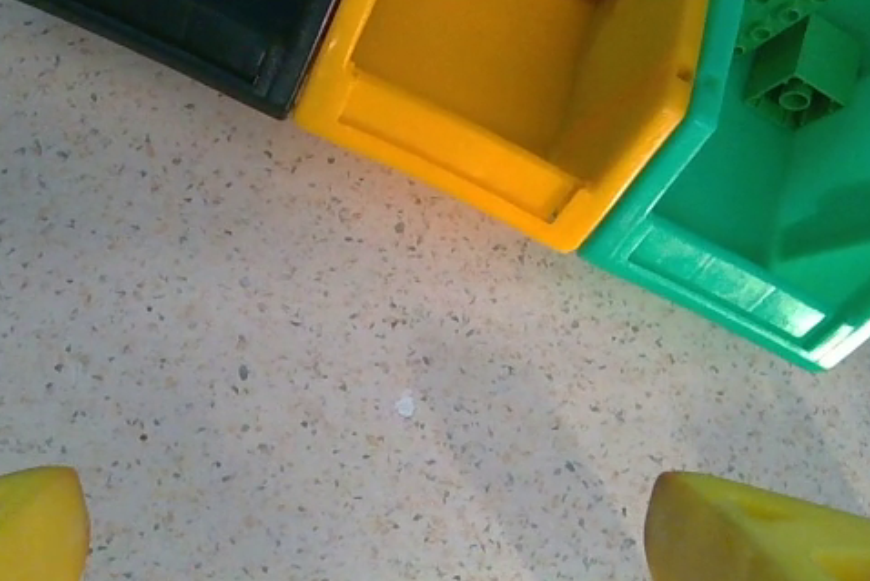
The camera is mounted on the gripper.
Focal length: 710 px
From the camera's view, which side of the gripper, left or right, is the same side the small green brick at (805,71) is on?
right
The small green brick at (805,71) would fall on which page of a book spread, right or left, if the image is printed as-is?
right
